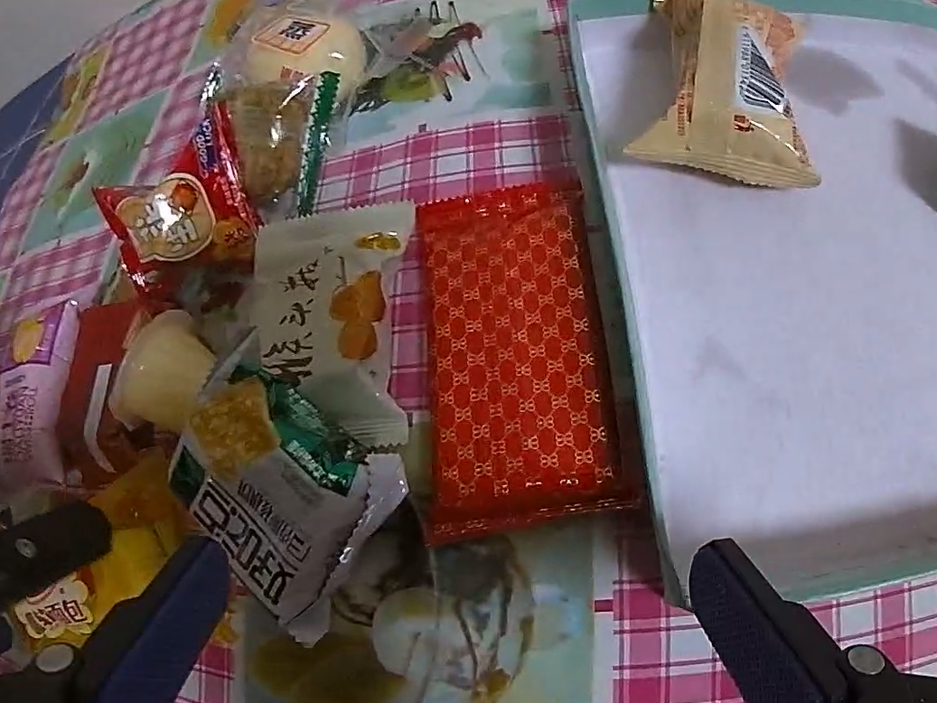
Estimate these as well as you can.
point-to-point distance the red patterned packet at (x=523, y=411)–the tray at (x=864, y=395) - 11cm
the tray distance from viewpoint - 14cm
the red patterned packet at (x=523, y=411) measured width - 5cm
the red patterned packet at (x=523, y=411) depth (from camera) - 16cm
